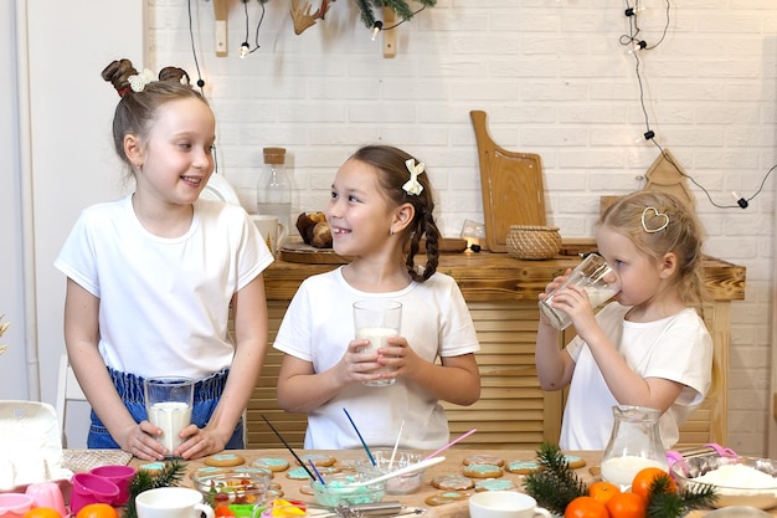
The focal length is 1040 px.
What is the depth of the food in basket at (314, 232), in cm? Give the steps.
Opposite edges: (318, 211), (318, 248)
Real span ≈ 12.1 cm
Span in pixels = 248 − 211 = 37 px
Depth = focal length × real span / span in pixels = 1040 × 12.1 / 37 = 340.1 cm
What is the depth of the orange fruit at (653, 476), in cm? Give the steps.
Opposite edges: (631, 486), (676, 486)
Real span ≈ 6.2 cm
Span in pixels = 676 − 631 = 45 px
Depth = focal length × real span / span in pixels = 1040 × 6.2 / 45 = 143.3 cm
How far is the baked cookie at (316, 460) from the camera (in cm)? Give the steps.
Opposite edges: (302, 460), (336, 460)
Real span ≈ 5.8 cm
Span in pixels = 336 − 302 = 34 px
Depth = focal length × real span / span in pixels = 1040 × 5.8 / 34 = 177.4 cm
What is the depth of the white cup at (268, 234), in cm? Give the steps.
Opposite edges: (252, 214), (277, 257)
Real span ≈ 16.2 cm
Span in pixels = √((277 − 252)² + (257 − 214)²) = 50 px
Depth = focal length × real span / span in pixels = 1040 × 16.2 / 50 = 337.0 cm
